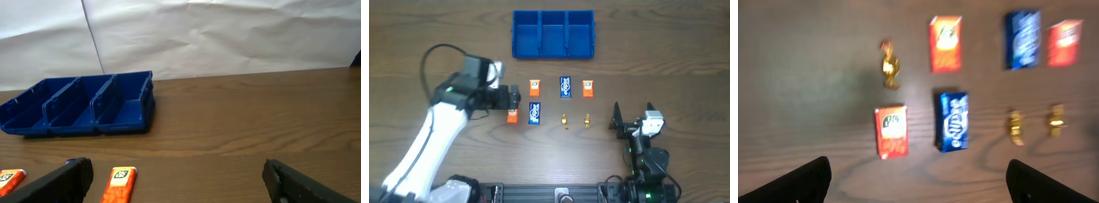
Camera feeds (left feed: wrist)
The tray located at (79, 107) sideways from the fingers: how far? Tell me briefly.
Around 25.8 cm left.
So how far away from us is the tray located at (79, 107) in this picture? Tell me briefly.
It's roughly 46.4 cm from the lens.
